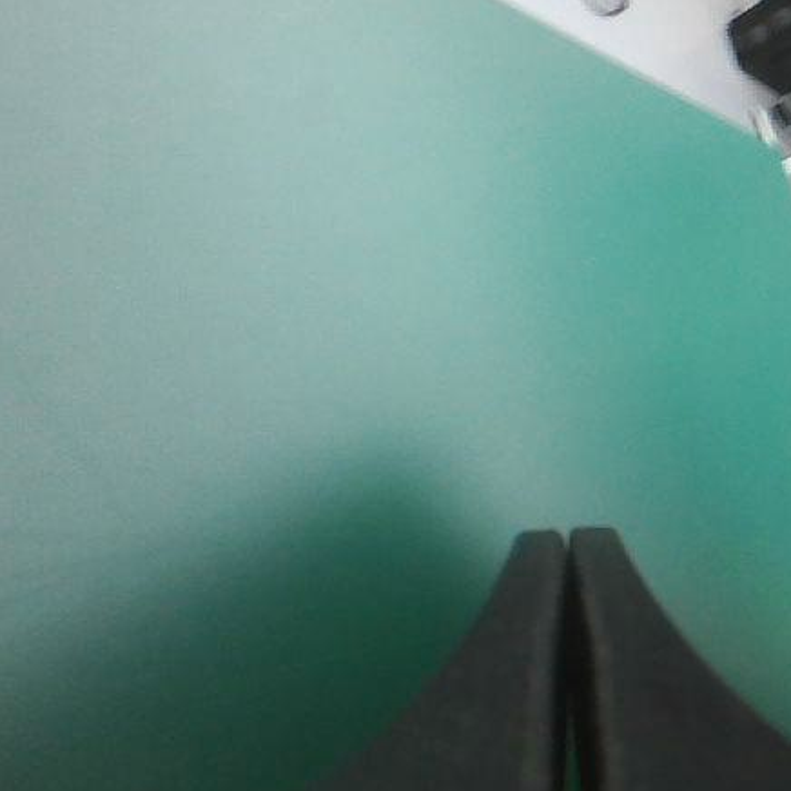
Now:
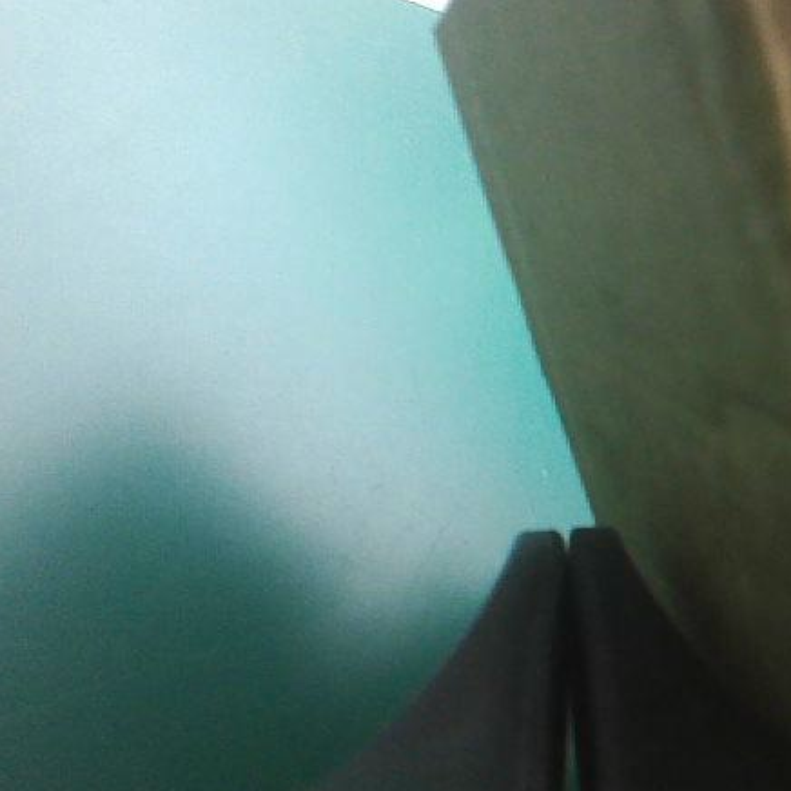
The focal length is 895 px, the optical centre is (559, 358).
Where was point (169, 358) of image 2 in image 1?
[501, 380]
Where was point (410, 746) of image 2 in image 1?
on the gripper
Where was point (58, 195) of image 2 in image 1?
[441, 240]
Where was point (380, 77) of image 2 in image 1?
[655, 168]
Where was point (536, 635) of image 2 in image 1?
on the gripper
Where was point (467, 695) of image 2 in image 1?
on the gripper
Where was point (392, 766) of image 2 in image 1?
on the gripper
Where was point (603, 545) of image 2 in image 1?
on the gripper
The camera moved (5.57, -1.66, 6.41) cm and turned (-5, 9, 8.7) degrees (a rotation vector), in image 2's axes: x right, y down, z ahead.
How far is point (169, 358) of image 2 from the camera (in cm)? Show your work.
Match in image 1: (501, 380)
Lens distortion: small
Without the rotation = (501, 380) rotated by (5, -9, -8.7) degrees = (356, 321)
Parallax in x = 356 - 169 = 187 px
Pixels from centre = 356 - 559 = -203 px
Depth = (focal length · move right - pixels from centre · move ahead) / parallax = (895 · 5.57 - (-203) · 6.41) / 187 = (4985.15 - (-1301.23)) / 187 = 6286.38 / 187 = 33.6 cm
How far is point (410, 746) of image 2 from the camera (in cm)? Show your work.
Match in image 1: it moves with the camera, so can't triangulate
Estimated depth ≈ 7.0 cm
